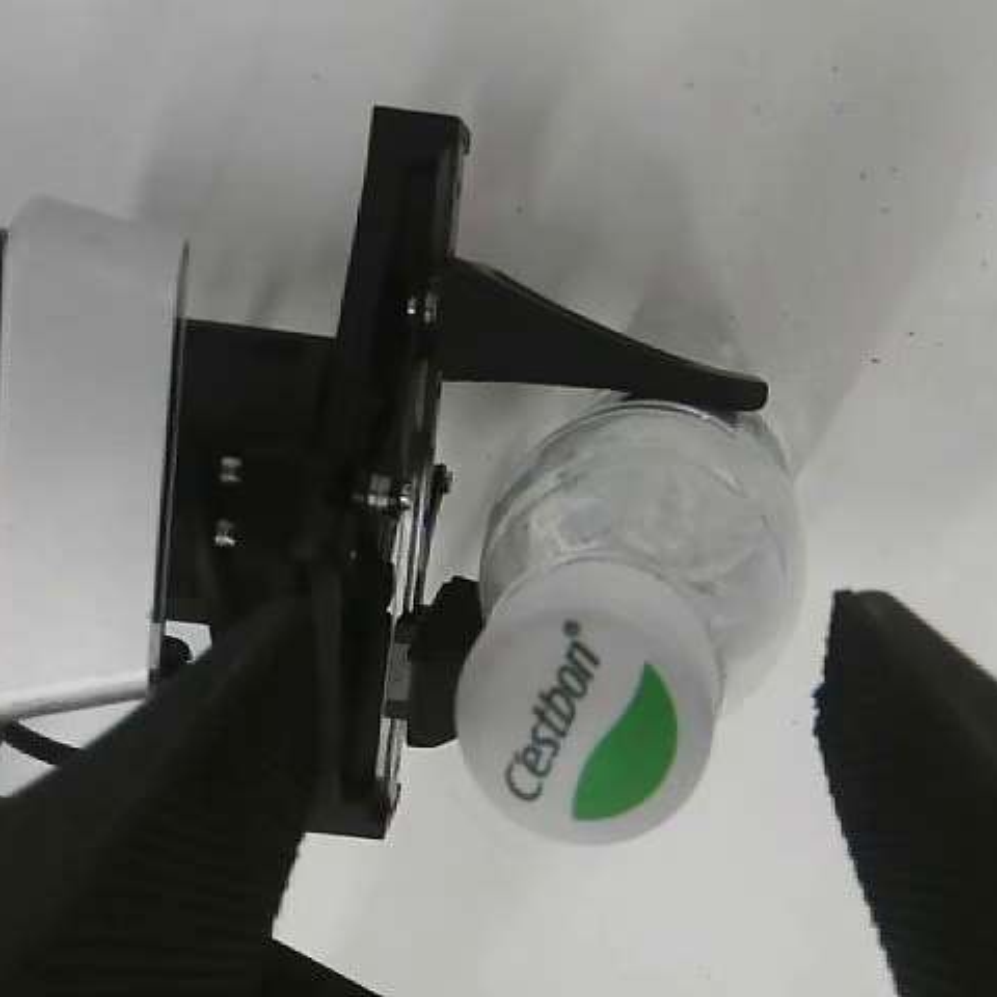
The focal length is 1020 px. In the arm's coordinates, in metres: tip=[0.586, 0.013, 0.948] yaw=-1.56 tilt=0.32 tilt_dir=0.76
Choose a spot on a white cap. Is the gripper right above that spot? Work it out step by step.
White cap: pixel (588, 690)
Going straight down, the gripper lands at: (572, 673)
Offset right in the image ~ 0.002 m
Offset up in the image ~ -0.001 m
Image right, in the arm's axes = (cos(yaw), sin(yaw)) = (cos(-1.56), sin(-1.56)) = (0.011, -1.000)
Image up, in the arm's axes = (-sin(yaw), cos(yaw)) = (1.000, 0.011)
Move = offset right * image right + offset up * image up = 0.002 * (0.011, -1.000) + (-0.001) * (1.000, 0.011) = (-0.001, -0.002) m
Goal = tip + move = (0.586, 0.013) + (-0.001, -0.002) = (0.585, 0.011) m
Distance to move = sqrt((-0.001)**2 + (-0.002)**2) = 0.002 m
Lined up (within 0.02 m)? 0.002 < 0.02, so yes
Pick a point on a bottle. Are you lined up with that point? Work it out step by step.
Bottle: pixel (640, 561)
Going straight down, the gripper lands at: (572, 673)
Offset right in the image ~ 0.005 m
Offset up in the image ~ 0.008 m
Image right, in the arm's axes = (cos(yaw), sin(yaw)) = (cos(-1.56), sin(-1.56)) = (0.011, -1.000)
Image up, in the arm's axes = (-sin(yaw), cos(yaw)) = (1.000, 0.011)
Move = offset right * image right + offset up * image up = 0.005 * (0.011, -1.000) + 0.008 * (1.000, 0.011) = (0.008, -0.005) m
Goal = tip + move = (0.586, 0.013) + (0.008, -0.005) = (0.594, 0.008) m
Distance to move = sqrt(0.008**2 + (-0.005)**2) = 0.009 m
Lined up (within 0.02 m)? 0.009 < 0.02, so yes
